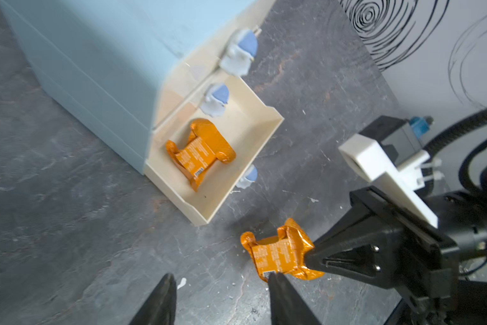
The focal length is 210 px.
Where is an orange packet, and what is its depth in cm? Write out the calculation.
Position in the image: (278, 252)
Endpoints: (255, 264), (313, 243)
Apparent size = √((313 − 255)² + (264 − 243)²) = 62 px
Actual size ≈ 6.4 cm
Depth = focal length × actual size / apparent size = 210 × 6.4 / 62 = 21.7 cm
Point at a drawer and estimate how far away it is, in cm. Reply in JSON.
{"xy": [248, 122], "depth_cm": 32.0}
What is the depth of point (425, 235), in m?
0.173
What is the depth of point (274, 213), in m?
0.295
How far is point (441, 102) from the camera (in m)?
0.516
